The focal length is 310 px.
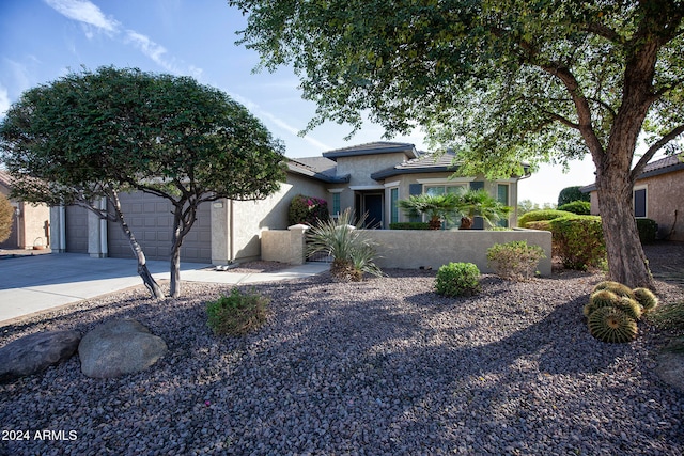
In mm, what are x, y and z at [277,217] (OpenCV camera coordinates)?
(-2440, -403, 11797)

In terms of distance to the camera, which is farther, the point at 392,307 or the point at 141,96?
the point at 392,307

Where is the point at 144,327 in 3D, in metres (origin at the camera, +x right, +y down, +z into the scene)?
(-2.34, 1.18, 3.71)

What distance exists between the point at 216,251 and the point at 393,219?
7.44m

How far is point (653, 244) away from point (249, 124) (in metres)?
15.8

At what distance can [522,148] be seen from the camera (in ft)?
26.3

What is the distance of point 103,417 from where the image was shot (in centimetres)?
254

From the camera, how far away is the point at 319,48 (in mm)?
5012

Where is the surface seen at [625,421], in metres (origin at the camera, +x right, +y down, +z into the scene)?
(2.18, 1.49, 2.41)

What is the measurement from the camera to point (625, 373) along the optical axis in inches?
117

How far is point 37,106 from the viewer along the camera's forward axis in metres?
3.75

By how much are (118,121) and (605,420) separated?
5.58 m

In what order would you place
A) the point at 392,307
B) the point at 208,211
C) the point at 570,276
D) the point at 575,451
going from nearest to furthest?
the point at 575,451
the point at 392,307
the point at 570,276
the point at 208,211

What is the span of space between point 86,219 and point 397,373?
1385 centimetres

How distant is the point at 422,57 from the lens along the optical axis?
455 cm

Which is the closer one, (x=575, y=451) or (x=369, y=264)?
(x=575, y=451)

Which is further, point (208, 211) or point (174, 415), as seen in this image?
point (208, 211)

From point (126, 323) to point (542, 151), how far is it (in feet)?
30.7

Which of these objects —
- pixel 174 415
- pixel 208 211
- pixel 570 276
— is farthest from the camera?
pixel 208 211

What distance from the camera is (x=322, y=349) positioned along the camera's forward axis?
11.1 ft

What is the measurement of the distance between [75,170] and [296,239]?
21.4ft

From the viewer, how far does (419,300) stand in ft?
16.8

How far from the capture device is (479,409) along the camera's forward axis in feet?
8.36
